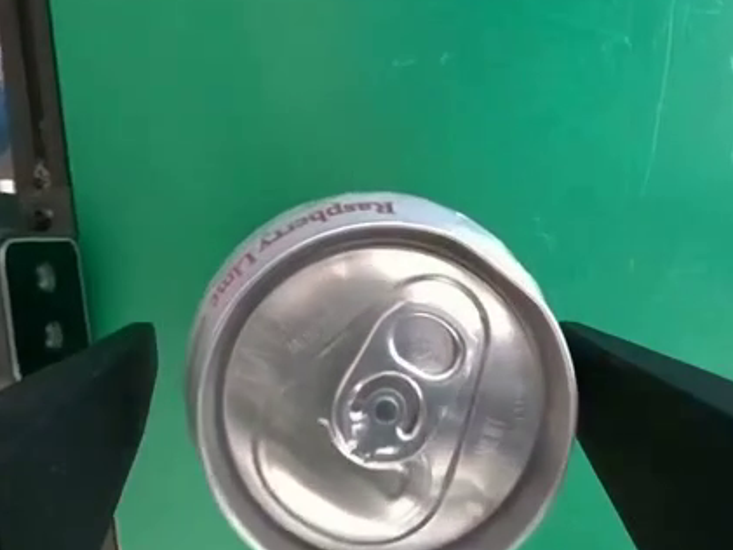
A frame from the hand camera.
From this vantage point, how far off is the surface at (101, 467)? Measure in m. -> 0.082 metres.
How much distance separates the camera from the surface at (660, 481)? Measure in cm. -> 8.5 centimetres.
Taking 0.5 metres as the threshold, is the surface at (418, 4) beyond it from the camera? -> No.
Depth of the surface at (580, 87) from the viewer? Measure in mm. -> 202 millimetres.
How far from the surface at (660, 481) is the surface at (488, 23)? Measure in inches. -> 6.4 inches.
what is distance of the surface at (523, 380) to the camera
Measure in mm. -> 83 millimetres.
